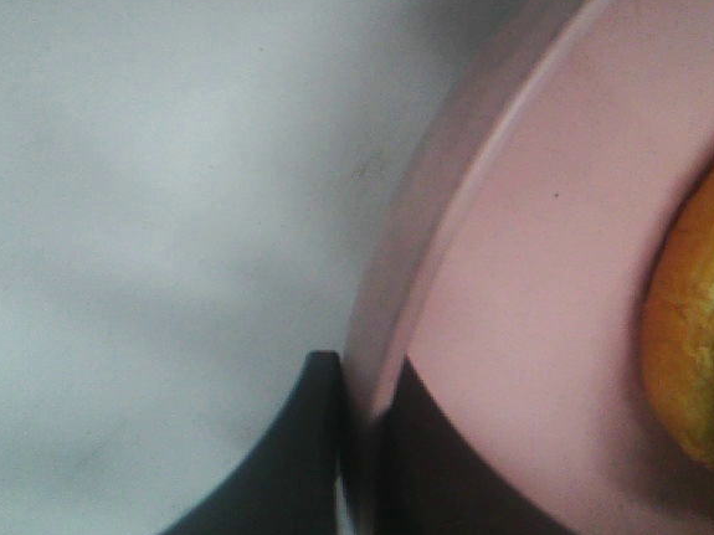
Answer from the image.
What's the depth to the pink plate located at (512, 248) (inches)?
4.9 inches.
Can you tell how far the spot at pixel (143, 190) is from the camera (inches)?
7.2 inches.
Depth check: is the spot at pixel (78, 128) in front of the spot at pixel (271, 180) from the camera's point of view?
Yes.
